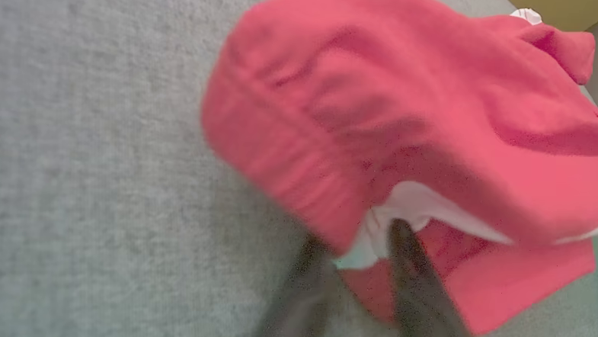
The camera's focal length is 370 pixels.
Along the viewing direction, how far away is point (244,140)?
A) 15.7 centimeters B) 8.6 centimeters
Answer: B
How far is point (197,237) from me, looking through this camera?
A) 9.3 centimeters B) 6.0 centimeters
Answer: A
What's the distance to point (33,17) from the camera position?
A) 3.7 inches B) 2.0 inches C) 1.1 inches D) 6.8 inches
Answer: A
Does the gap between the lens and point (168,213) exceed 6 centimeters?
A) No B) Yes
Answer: B
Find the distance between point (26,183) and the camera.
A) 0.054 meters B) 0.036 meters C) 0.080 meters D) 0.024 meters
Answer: C
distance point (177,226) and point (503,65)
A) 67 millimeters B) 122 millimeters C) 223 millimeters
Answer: B
